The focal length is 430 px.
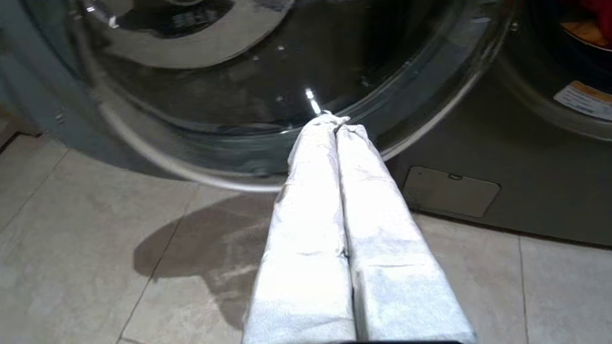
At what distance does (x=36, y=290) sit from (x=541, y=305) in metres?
0.91

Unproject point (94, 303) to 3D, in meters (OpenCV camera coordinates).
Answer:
(-0.379, 0.235, 0.749)

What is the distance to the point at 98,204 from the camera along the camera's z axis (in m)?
0.87

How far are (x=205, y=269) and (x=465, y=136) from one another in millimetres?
517

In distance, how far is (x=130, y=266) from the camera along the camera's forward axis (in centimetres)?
79.4

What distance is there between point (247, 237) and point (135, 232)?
225 millimetres

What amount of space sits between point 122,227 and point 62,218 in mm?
131

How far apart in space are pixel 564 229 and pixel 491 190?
0.580ft

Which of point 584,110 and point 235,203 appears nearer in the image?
point 584,110

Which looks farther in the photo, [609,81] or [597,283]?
[597,283]

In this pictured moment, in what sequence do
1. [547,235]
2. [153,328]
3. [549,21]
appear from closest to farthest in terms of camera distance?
[549,21] < [153,328] < [547,235]

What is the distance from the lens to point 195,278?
0.78m

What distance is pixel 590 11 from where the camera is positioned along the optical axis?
0.71 meters

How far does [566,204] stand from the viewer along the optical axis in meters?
0.76

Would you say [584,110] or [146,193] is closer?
[584,110]

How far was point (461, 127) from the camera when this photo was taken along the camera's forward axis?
677 millimetres

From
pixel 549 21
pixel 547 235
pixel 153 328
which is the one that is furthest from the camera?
pixel 547 235

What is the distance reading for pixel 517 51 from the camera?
59.3cm

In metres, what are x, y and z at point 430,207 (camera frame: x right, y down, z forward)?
(0.245, 0.070, 0.848)

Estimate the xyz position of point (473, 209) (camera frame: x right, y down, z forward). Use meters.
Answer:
(0.319, 0.071, 0.819)

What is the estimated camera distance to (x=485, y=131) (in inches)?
26.46

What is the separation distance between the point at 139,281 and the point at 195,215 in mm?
165

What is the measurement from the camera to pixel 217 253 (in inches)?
32.13
